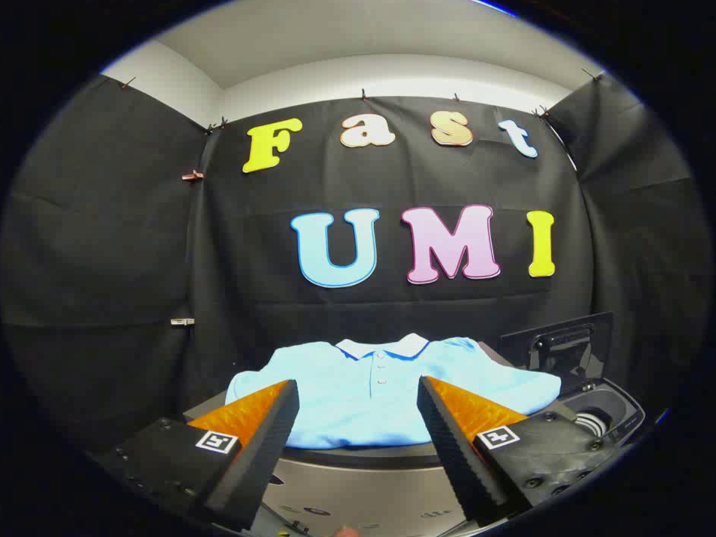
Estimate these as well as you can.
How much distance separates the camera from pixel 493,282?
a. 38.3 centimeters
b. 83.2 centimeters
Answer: b
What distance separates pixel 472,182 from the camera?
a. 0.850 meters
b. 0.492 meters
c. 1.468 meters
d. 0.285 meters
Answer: a
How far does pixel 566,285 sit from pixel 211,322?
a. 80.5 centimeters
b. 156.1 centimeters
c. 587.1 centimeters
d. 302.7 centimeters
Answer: b
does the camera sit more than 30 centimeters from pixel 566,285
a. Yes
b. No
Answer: a
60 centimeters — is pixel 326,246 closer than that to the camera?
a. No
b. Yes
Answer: a
